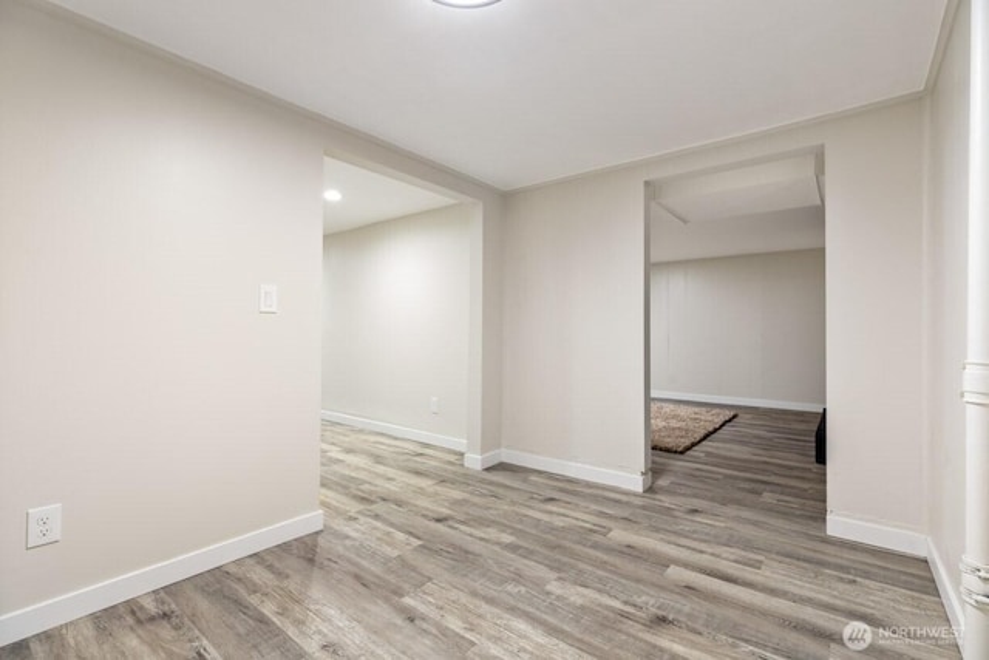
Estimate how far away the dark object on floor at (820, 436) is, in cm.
303.9
